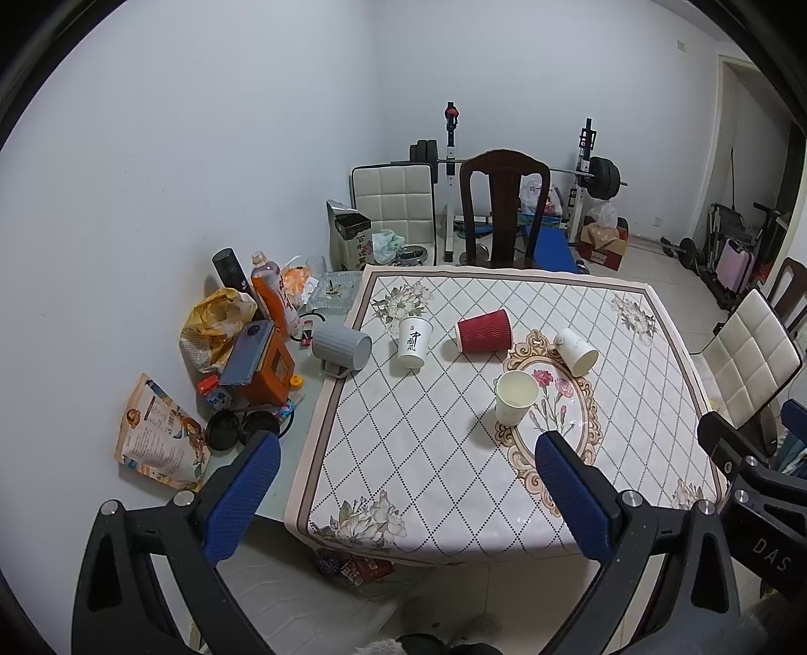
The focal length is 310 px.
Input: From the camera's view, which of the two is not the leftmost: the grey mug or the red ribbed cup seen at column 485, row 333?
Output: the red ribbed cup
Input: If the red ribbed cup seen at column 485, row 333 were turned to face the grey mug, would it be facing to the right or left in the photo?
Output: left
